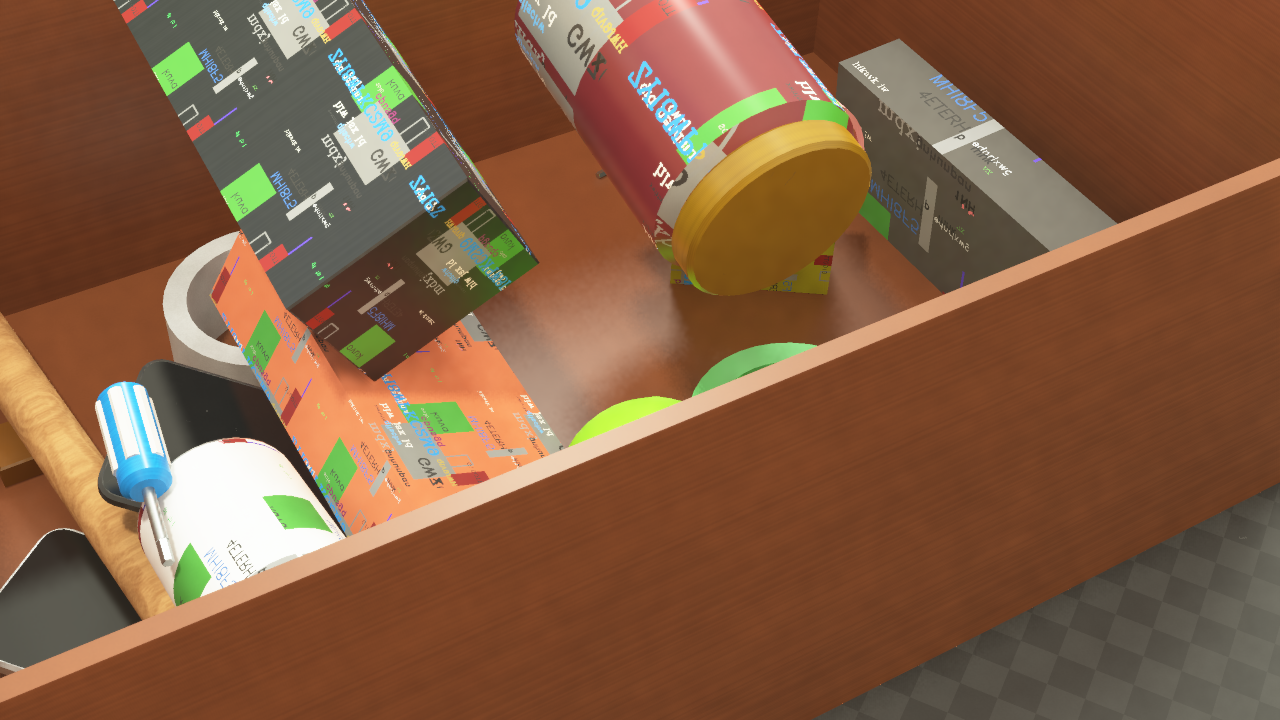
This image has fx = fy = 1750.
Where along the depth axis is pixel (565, 17), counting from the camera?
Estimated at 674 mm.
How far into the scene is the screwdriver seen at (137, 453), counting from the camera?
It's roughly 651 mm from the lens.
Estimate the distance from the camera to pixel (946, 519).
674 mm or so.
how much behind pixel (389, 680) is the jar seen at (704, 130)
by 82 mm
